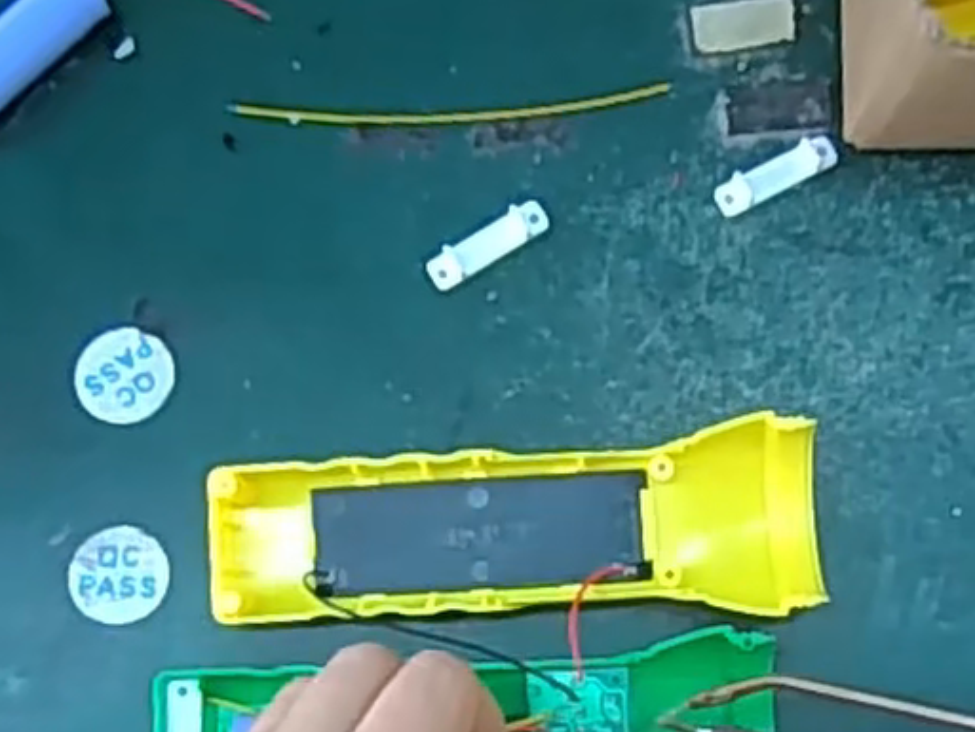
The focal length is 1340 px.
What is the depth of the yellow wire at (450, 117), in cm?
39.2
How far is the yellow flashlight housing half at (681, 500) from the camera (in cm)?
36.6
